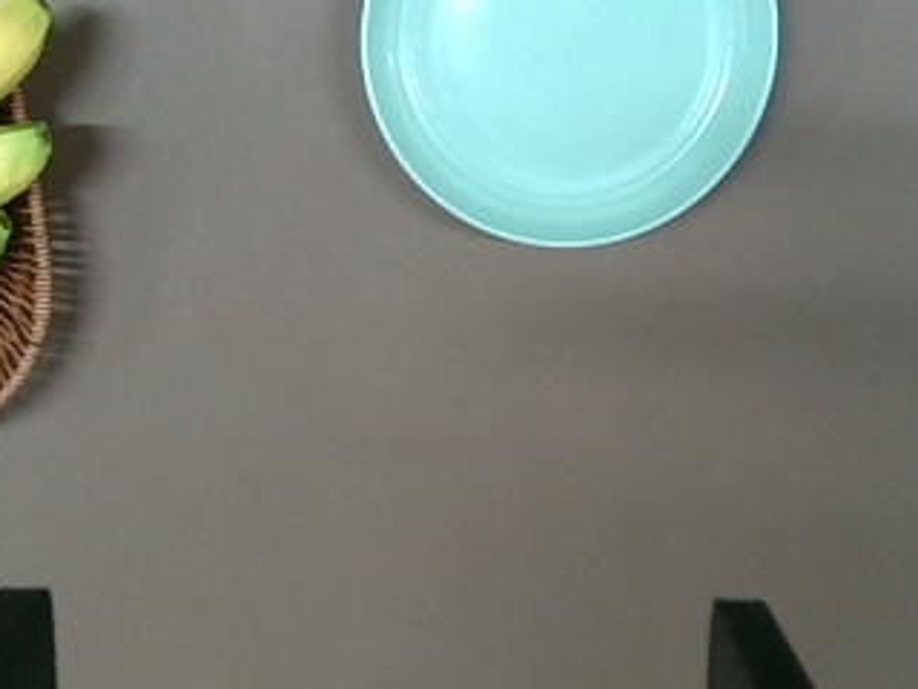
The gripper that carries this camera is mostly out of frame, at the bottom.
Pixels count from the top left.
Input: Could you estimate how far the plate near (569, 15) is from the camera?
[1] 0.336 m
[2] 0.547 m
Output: 2
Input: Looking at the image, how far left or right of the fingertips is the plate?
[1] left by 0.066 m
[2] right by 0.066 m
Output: 2
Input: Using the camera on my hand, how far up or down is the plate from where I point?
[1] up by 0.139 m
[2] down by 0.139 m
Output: 1
